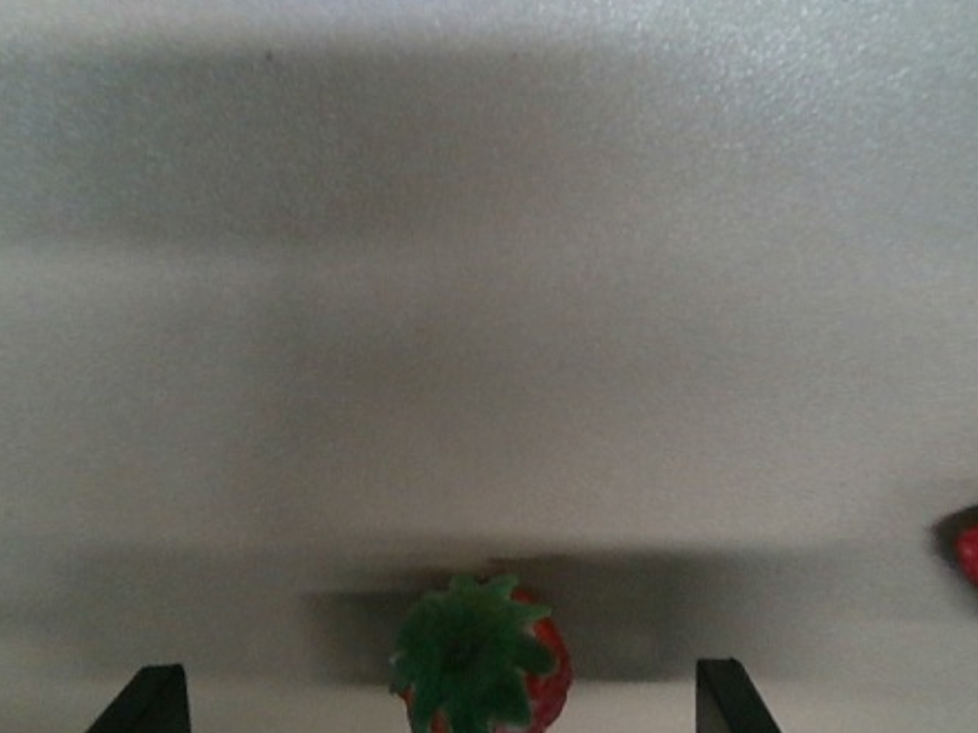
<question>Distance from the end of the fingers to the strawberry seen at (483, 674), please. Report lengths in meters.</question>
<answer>0.019 metres.</answer>
